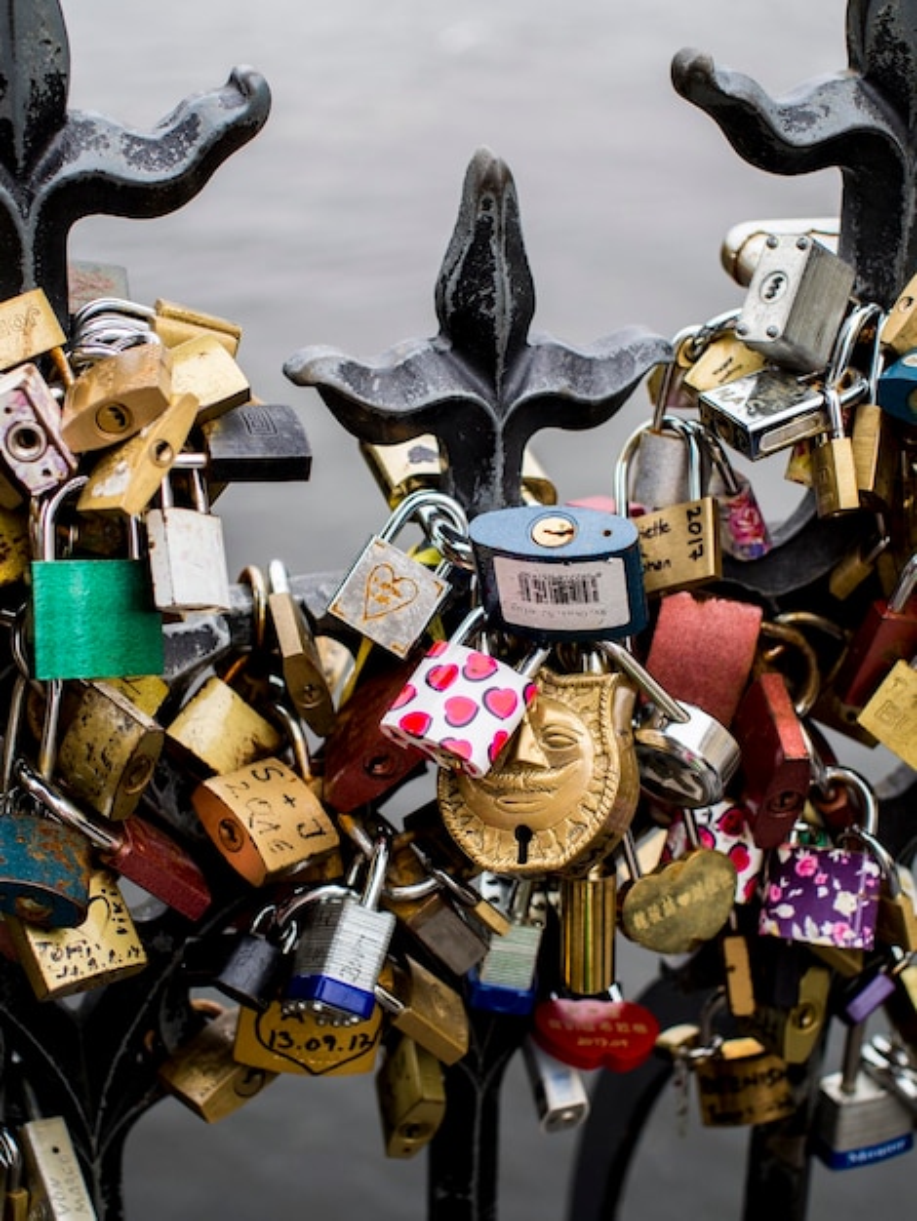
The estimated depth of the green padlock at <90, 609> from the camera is 848 mm.
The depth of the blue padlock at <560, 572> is 866 mm.
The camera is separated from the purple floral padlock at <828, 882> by 996 mm.
